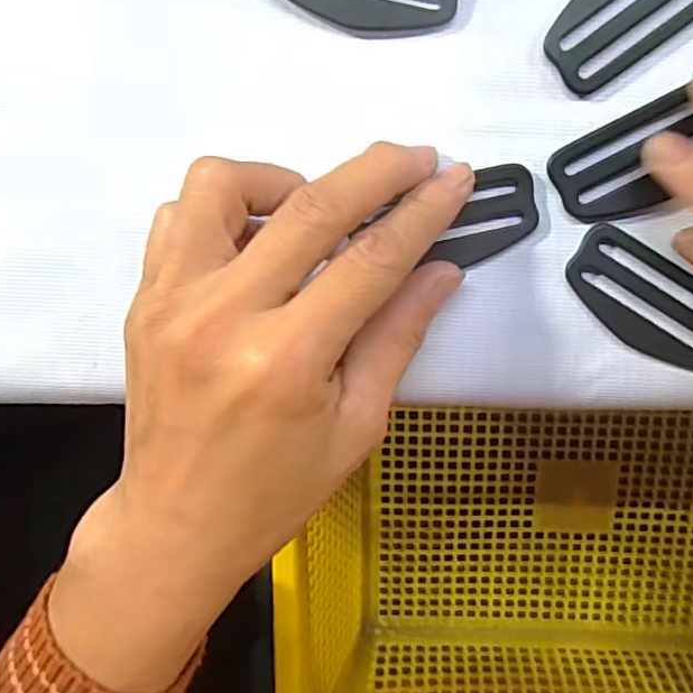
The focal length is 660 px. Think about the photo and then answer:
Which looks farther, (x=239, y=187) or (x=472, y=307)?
(x=472, y=307)

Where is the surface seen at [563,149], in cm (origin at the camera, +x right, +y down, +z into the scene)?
(6.7, -6.1, 19.1)

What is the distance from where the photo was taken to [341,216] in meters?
0.170

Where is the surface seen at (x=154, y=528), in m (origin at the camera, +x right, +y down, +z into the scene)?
(-0.050, 0.049, 0.191)

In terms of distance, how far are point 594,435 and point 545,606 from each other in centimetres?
11.7

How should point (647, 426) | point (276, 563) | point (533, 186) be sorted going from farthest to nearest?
point (647, 426)
point (276, 563)
point (533, 186)

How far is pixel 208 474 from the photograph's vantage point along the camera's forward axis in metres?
0.175

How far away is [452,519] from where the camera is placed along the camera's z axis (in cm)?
39.4

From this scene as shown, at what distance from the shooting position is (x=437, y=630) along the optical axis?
418 mm

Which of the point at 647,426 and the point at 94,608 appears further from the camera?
the point at 647,426

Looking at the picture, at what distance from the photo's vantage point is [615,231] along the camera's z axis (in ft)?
0.633

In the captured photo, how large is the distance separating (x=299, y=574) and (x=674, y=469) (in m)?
0.221

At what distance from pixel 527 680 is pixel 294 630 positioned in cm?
15.7

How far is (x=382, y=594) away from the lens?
0.414m

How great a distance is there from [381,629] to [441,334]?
0.917ft

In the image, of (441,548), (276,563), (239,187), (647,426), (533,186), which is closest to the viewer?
(239,187)

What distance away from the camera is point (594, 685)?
1.212ft

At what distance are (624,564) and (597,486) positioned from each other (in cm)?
5.7

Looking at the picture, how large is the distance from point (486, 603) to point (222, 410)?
30.6 centimetres

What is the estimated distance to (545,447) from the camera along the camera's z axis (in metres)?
0.372

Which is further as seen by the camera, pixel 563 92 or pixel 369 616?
pixel 369 616

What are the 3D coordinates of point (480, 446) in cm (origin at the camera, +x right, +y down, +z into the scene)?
(7.9, 5.7, 37.5)

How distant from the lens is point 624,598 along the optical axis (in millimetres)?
398
